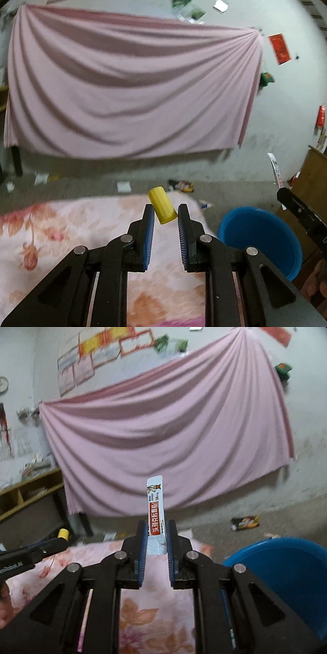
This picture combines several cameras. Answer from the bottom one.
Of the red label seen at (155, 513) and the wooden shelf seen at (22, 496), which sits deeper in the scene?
the wooden shelf

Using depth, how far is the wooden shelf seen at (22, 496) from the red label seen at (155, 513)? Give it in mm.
approximately 1136mm

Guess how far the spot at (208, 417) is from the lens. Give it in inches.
approximately 34.0in

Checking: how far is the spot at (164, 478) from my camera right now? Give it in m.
approximately 1.014m

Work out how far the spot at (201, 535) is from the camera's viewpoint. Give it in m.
approximately 1.061m

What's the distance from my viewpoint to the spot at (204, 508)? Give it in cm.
approximately 112.3cm

